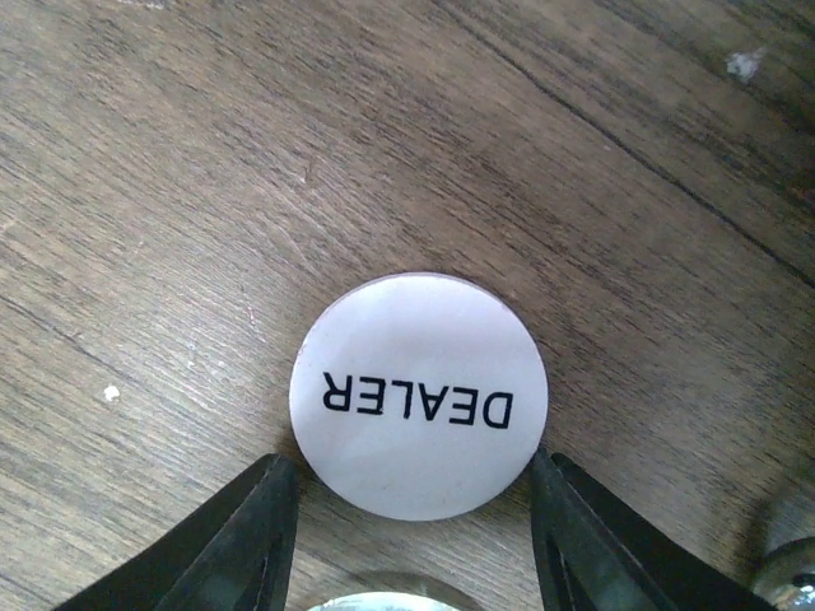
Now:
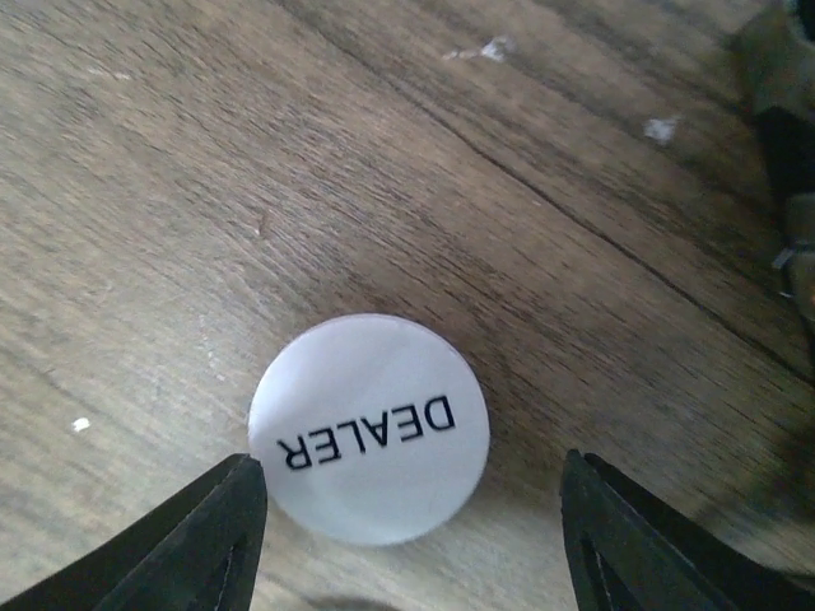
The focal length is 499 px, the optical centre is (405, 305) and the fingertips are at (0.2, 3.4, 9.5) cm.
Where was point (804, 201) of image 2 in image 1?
out of view
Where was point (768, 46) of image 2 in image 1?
out of view
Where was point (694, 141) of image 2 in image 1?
[780, 78]
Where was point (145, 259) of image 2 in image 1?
[181, 210]
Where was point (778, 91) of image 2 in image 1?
out of view
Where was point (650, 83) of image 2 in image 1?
[734, 12]
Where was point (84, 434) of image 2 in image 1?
[115, 403]
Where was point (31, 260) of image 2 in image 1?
[55, 213]
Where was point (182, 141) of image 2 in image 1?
[221, 80]
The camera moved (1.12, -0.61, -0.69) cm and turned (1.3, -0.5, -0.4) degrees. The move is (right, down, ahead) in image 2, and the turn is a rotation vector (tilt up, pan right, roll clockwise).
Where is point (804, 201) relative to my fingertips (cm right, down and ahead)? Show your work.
Same point in image 1: out of view, so can't triangulate
Estimated depth ≈ 7.9 cm
Right of the camera = (x - centre x) · depth / focal length = (804 - 405) · 7.9 / 499 = 6.3 cm
Down from the camera = (y - centre y) · depth / focal length = (201 - 305) · 7.9 / 499 = -1.6 cm
Offset = (right, down, depth) - fingertips = (6.3, -1.6, 7.9) - (0.2, 3.4, 9.5) = (6.1, -5.0, -1.6) cm
Between the fingers? no
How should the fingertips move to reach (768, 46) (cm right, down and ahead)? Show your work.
Same point in image 1: out of view, so can't triangulate
Estimated depth ≈ 8.0 cm
Right of the camera = (x - centre x) · depth / focal length = (768 - 405) · 8.0 / 499 = 5.8 cm
Down from the camera = (y - centre y) · depth / focal length = (46 - 305) · 8.0 / 499 = -4.2 cm
Offset = (right, down, depth) - fingertips = (5.8, -4.2, 8.0) - (0.2, 3.4, 9.5) = (5.6, -7.6, -1.5) cm
Between the fingers? no
